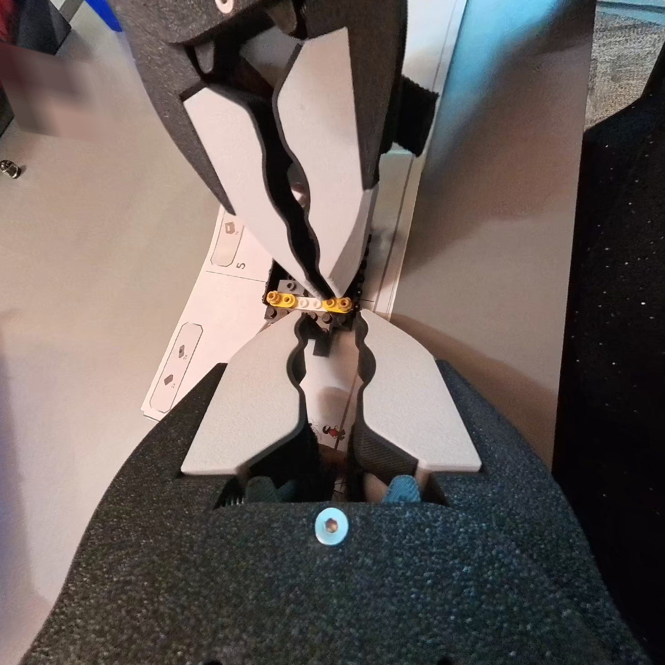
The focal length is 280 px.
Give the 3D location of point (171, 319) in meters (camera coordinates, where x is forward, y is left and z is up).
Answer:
(0.182, 0.105, 0.008)

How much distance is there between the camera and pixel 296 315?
0.398 feet

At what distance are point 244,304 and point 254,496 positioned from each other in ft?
0.43

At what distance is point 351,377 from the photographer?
142mm

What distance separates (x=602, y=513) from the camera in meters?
0.10

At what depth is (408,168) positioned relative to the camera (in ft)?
0.55

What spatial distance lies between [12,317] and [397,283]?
11.68 inches

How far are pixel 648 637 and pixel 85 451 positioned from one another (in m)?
0.27

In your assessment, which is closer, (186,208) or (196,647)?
(196,647)

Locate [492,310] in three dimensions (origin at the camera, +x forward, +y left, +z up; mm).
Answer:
(135, -77, 10)

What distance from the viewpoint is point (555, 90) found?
0.521 ft

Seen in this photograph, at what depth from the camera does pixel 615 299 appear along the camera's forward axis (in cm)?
12.2

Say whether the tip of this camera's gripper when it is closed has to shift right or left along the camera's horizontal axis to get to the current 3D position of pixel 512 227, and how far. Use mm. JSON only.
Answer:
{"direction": "right", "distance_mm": 93}

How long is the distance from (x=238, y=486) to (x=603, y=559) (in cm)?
13.4

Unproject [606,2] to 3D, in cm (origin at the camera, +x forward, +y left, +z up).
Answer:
(96.0, -94.3, 113.5)

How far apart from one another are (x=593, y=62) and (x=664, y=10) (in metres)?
0.23

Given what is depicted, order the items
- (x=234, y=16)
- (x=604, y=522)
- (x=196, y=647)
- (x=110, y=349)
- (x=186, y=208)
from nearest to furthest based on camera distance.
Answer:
(x=196, y=647) < (x=234, y=16) < (x=604, y=522) < (x=110, y=349) < (x=186, y=208)

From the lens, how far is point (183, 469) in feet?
0.21

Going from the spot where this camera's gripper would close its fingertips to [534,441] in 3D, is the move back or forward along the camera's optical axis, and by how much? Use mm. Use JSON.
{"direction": "back", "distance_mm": 29}

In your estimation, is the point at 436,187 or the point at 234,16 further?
the point at 436,187

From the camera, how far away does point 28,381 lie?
0.20 meters

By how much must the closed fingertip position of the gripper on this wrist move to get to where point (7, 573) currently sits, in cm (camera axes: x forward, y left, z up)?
(1.3, 18.3, -14.4)

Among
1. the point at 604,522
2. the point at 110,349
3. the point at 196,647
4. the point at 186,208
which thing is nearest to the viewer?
the point at 196,647

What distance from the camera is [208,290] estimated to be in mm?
181

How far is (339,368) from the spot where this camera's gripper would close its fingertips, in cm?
2.8

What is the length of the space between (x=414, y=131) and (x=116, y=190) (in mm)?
251

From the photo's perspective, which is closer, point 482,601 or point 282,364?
point 482,601
